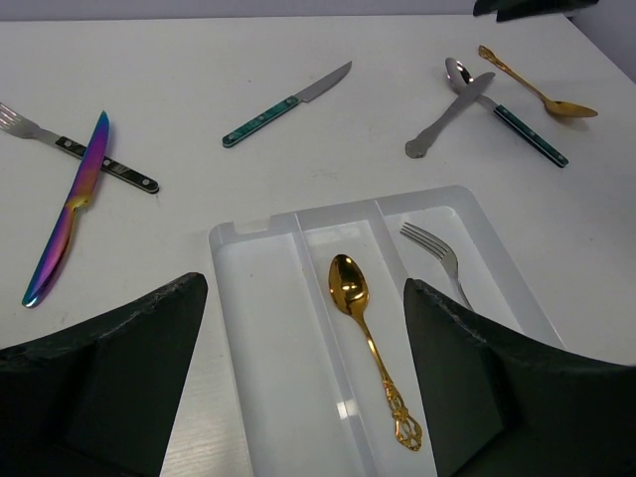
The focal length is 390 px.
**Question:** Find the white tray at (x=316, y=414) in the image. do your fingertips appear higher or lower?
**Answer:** Higher

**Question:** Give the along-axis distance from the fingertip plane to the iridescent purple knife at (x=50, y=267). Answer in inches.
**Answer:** 4.1 inches

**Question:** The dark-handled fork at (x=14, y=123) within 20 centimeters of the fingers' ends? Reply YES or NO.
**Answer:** NO

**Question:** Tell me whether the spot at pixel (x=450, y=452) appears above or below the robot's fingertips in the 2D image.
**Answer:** Below

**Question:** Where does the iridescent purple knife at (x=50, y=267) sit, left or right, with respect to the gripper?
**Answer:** Left

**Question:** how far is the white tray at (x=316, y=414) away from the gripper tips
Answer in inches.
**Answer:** 7.3 inches

